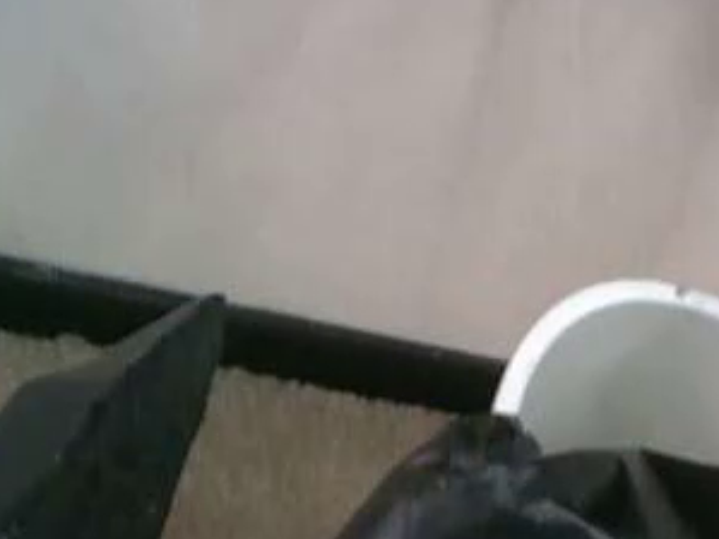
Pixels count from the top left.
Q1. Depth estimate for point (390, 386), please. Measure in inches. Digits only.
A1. 26

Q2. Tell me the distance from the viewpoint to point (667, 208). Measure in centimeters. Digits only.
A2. 57

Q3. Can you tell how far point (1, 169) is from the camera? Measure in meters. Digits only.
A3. 0.54

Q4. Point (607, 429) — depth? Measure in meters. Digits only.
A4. 0.42

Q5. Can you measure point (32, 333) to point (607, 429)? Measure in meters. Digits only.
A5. 0.42

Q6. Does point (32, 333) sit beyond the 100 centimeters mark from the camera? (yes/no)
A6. no

